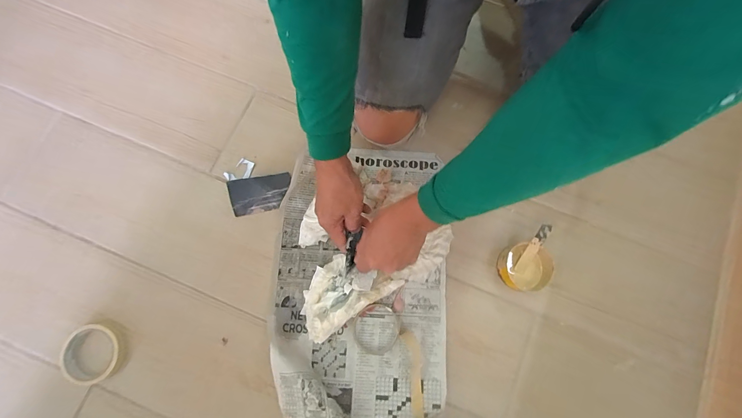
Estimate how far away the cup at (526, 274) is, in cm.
59.0
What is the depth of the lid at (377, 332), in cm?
56.8
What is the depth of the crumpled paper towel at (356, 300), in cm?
55.9
